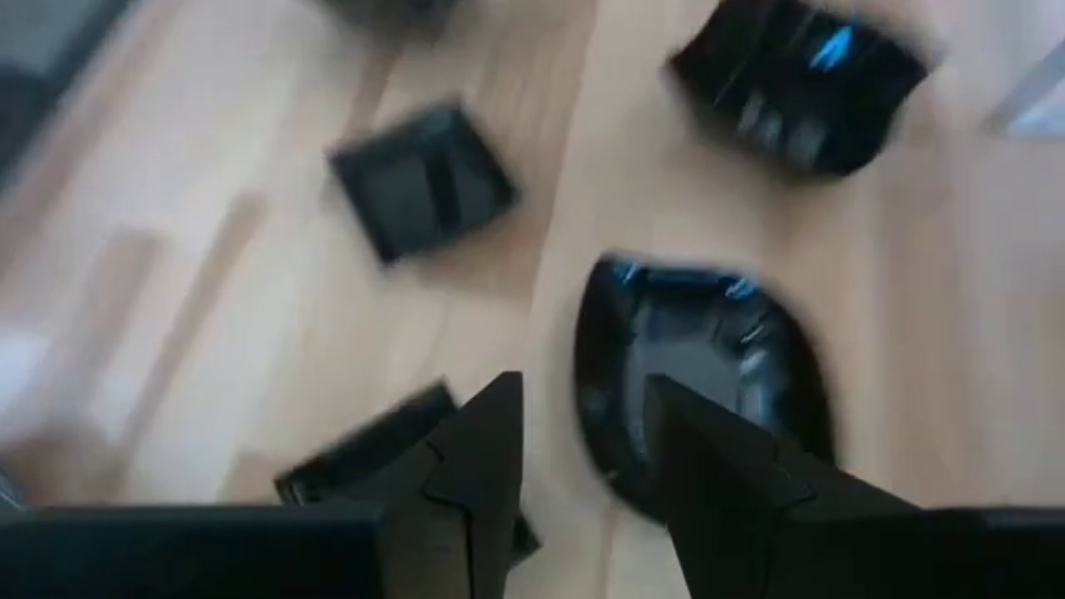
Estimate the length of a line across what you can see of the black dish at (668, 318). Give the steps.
Real size: about 8.2 cm
Edges: (578, 407), (803, 331)
Size in pixels = sqrt((803 - 578)^2 + (407 - 331)^2) = 237 px
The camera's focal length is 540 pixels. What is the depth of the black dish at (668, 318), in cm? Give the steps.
Depth = focal length * real size / size in pixels = 540 * 8.2 / 237 = 18.7 cm
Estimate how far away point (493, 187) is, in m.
0.221
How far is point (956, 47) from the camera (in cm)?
26.4
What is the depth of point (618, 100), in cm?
25.1
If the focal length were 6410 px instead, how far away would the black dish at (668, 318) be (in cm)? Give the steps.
Depth = focal length * real size / size in pixels = 6410 * 8.2 / 237 = 221.8 cm
